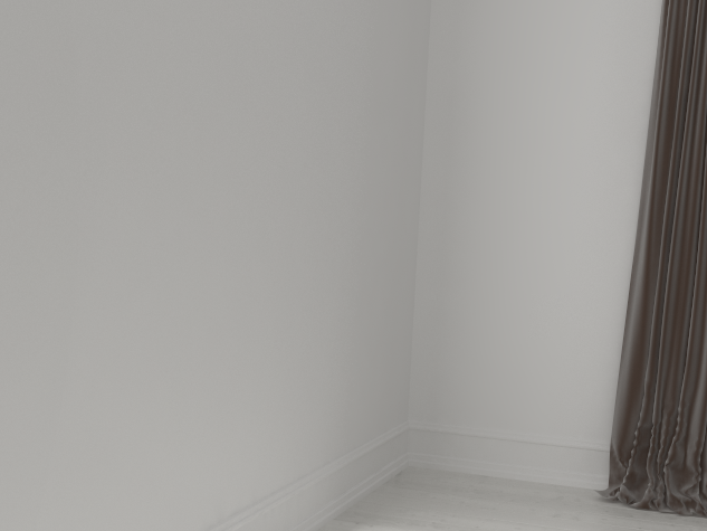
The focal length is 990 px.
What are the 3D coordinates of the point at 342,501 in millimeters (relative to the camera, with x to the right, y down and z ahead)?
(-43, 901, 3758)

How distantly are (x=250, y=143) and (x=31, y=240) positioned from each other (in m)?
1.01

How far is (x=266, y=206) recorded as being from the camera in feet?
9.87

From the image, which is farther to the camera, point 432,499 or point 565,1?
point 565,1

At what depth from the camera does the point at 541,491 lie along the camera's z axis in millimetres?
4223

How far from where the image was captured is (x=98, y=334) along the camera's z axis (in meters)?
2.22

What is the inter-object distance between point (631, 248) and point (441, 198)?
0.88 m

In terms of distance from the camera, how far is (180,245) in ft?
8.33

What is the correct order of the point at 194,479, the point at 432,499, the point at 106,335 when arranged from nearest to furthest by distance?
the point at 106,335 < the point at 194,479 < the point at 432,499

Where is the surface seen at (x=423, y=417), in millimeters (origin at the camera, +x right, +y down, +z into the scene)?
(328, 708, 4582)

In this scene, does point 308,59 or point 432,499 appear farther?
point 432,499

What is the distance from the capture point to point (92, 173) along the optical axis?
2168 millimetres

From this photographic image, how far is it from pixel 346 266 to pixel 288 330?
0.56m

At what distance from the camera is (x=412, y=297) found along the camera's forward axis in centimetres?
456

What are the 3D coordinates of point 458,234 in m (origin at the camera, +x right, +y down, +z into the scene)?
(0.48, -0.14, 4.52)

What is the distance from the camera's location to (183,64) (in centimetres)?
251

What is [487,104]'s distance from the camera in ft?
14.7

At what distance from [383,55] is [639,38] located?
45.3 inches

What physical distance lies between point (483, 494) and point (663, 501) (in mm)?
746

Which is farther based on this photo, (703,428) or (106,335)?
(703,428)

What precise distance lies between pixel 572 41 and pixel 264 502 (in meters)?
2.46

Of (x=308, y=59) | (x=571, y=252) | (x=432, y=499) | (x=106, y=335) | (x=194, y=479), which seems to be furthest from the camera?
(x=571, y=252)

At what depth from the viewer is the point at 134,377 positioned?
237 centimetres
